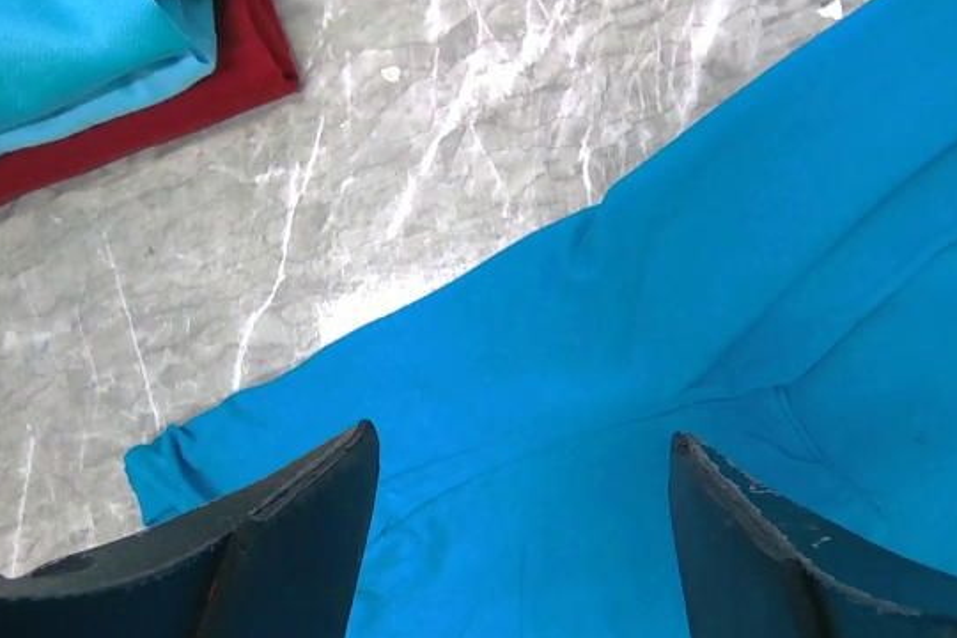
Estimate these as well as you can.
The side-to-side move that centers the gripper on the teal t-shirt seen at column 853, row 284 is 0.12 meters right.
Along the gripper's pointing direction, the teal t-shirt seen at column 853, row 284 lies ahead of the fingertips by 0.11 meters.
